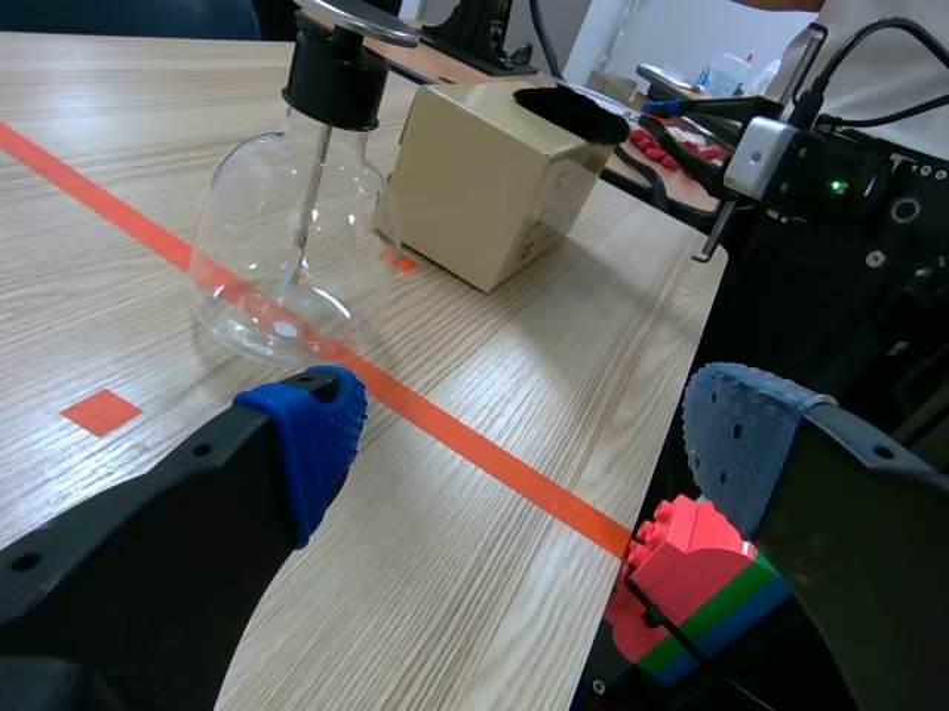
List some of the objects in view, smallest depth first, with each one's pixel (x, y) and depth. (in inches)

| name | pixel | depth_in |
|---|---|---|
| red toy block | [103, 412] | 9.0 |
| red toy block | [682, 557] | 9.4 |
| clear glass bottle | [295, 251] | 9.6 |
| beige box | [482, 184] | 14.5 |
| clear plastic container | [727, 73] | 71.9 |

